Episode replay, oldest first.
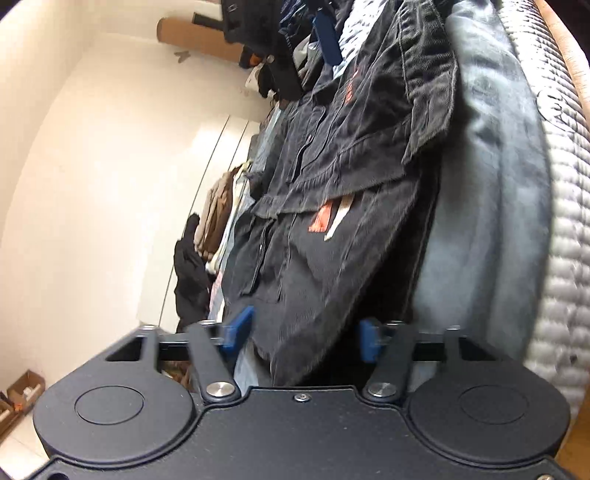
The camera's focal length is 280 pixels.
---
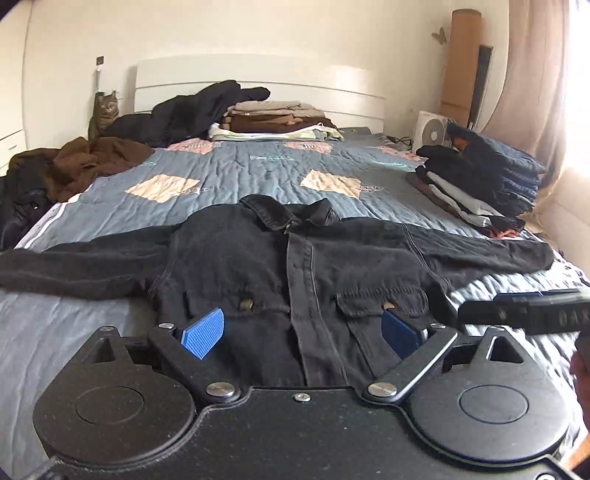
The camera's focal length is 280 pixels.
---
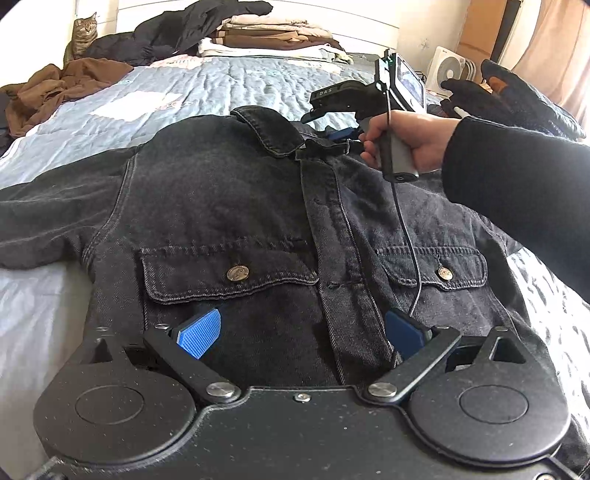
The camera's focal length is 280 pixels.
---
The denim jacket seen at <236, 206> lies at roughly 0.258 metres from the camera.
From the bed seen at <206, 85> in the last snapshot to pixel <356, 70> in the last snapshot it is 0.723 metres.
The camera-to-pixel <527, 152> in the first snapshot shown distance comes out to 0.100 metres.
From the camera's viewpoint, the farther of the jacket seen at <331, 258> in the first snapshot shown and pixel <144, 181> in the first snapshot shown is pixel <144, 181> in the first snapshot shown.
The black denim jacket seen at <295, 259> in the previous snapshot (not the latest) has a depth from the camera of 0.456 metres.
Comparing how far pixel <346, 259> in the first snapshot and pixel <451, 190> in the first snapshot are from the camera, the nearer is pixel <451, 190> in the first snapshot.
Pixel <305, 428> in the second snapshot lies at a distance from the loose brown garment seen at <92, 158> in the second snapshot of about 1.146 metres.
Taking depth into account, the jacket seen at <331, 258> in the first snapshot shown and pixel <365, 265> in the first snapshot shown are 0.044 metres apart.
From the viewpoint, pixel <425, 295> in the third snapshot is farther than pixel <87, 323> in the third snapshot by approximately 0.097 metres.
